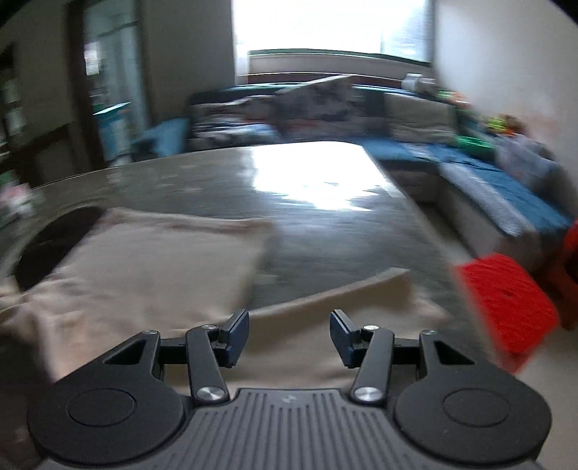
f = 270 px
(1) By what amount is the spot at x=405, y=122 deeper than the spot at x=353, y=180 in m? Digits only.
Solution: 1.32
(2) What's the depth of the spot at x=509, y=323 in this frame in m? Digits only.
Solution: 0.40
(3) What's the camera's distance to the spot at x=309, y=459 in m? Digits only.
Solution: 0.04
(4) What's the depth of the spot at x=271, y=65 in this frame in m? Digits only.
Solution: 2.10
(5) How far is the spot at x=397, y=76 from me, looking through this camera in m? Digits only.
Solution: 2.16
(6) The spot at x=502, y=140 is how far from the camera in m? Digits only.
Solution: 1.26
